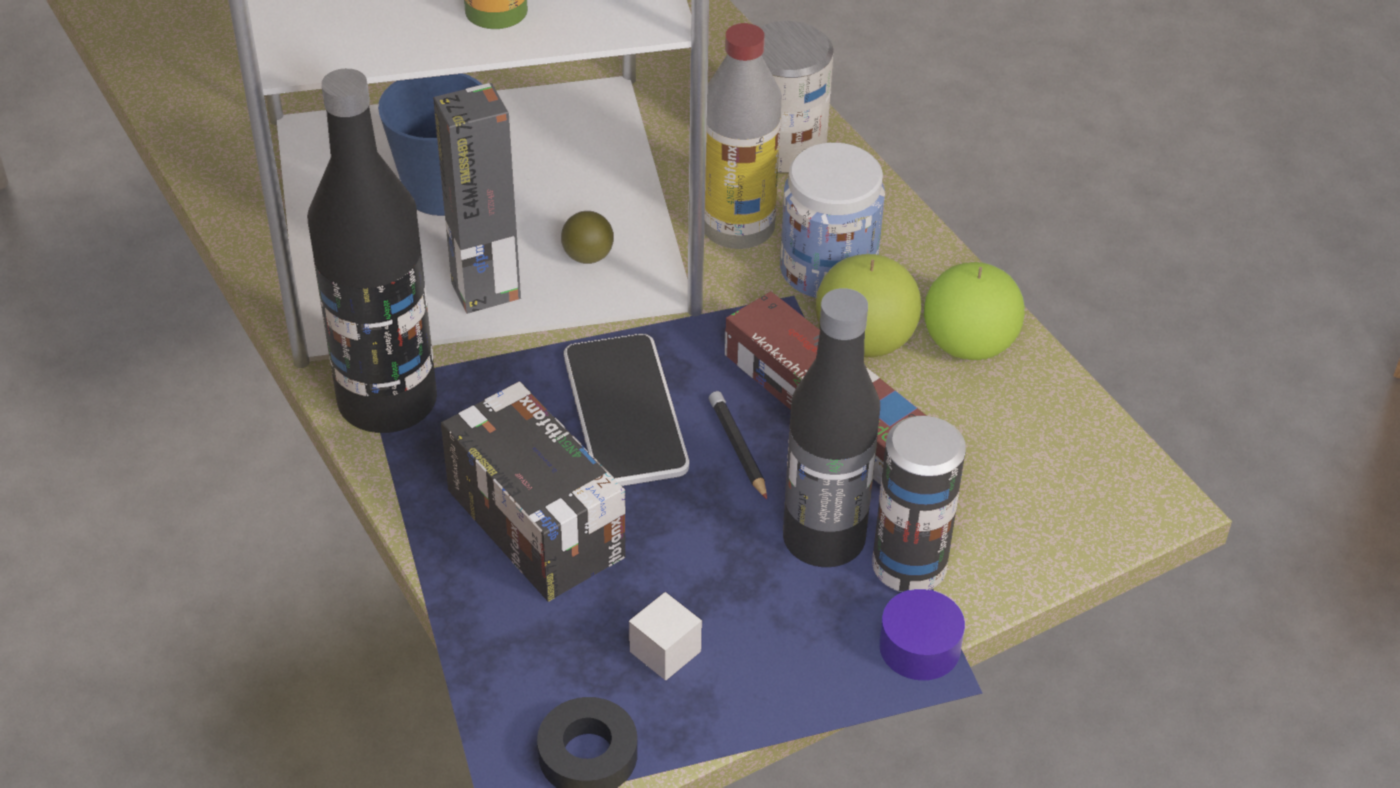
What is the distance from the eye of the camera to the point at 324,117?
183.3cm

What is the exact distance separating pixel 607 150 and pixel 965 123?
1.34m

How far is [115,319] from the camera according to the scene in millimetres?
2753

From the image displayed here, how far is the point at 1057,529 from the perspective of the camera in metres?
1.53

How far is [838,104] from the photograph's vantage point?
10.095ft

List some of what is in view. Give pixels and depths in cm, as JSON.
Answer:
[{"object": "block", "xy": [665, 636], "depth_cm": 142.0}, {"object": "box", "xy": [534, 490], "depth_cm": 145.2}]

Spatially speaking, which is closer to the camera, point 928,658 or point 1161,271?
point 928,658

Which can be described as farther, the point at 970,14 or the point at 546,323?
the point at 970,14

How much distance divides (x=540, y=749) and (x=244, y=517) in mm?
1236

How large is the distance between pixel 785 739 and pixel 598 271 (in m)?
0.47

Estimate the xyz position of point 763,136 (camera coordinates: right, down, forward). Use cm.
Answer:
(4.9, -20.1, 165.3)

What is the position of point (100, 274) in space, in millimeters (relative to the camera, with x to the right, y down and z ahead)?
(-794, -158, 2811)

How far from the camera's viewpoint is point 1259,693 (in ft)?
7.78

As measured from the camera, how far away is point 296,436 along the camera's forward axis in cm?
261.8

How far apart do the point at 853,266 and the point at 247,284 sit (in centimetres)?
48.6

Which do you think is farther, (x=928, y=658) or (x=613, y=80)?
(x=613, y=80)

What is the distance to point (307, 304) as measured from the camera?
167.4 cm

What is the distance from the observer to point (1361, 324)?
9.118ft
